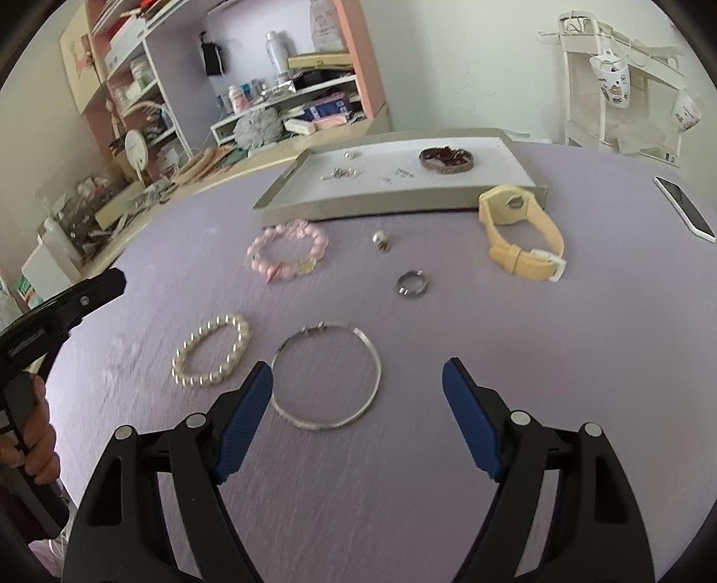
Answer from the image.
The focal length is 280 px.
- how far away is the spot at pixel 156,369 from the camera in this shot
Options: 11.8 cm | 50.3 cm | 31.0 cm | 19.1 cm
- 19.1 cm
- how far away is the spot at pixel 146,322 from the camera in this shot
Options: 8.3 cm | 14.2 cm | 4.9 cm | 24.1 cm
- 24.1 cm
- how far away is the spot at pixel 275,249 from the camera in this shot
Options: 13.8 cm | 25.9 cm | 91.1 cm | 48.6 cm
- 25.9 cm
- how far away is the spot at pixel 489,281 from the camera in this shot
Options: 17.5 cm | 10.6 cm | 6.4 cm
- 17.5 cm
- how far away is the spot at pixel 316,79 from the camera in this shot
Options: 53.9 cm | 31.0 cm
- 53.9 cm
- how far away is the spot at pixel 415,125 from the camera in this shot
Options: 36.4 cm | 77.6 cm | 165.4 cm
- 77.6 cm
